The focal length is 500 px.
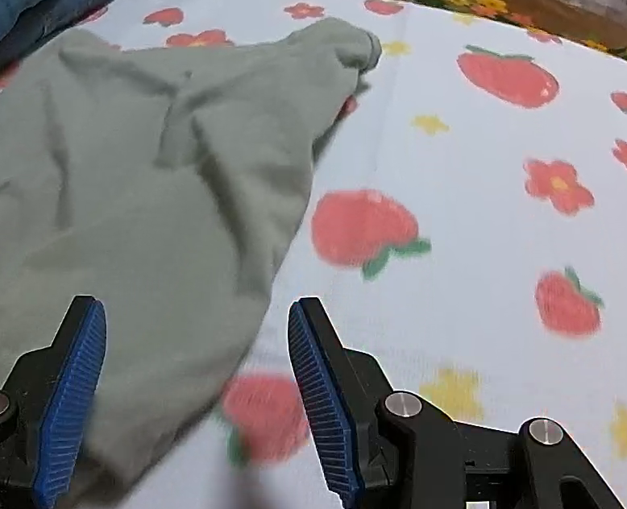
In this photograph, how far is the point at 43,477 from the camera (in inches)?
2.58

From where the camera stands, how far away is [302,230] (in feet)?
0.72

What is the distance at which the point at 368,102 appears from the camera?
295mm

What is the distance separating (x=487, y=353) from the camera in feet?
0.61

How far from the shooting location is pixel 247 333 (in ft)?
0.58

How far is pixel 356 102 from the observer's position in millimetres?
295

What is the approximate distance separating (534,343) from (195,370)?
0.13 meters

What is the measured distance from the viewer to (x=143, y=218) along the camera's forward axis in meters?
0.21

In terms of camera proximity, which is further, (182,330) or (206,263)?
(206,263)

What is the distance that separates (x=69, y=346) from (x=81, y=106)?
0.723ft

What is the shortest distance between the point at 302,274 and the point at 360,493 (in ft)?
0.44

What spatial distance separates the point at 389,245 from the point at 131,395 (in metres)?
0.12

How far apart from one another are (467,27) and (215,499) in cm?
39.1

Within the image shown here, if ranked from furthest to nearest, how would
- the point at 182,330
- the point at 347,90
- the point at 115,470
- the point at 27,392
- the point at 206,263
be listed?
1. the point at 347,90
2. the point at 206,263
3. the point at 182,330
4. the point at 115,470
5. the point at 27,392

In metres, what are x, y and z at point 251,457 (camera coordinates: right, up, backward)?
(-0.017, -0.066, -0.155)

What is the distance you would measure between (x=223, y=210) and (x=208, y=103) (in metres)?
0.07

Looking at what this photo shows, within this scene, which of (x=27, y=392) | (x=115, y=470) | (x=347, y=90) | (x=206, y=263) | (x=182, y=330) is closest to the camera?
(x=27, y=392)

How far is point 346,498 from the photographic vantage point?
7.7 cm

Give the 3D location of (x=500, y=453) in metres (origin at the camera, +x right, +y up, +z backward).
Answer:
(0.036, -0.036, -0.083)

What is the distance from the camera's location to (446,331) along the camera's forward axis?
193 millimetres

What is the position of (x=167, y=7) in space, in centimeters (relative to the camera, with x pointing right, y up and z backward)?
(-12.1, 21.4, -38.8)

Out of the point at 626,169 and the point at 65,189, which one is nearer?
the point at 65,189

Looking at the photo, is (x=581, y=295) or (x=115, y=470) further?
(x=581, y=295)
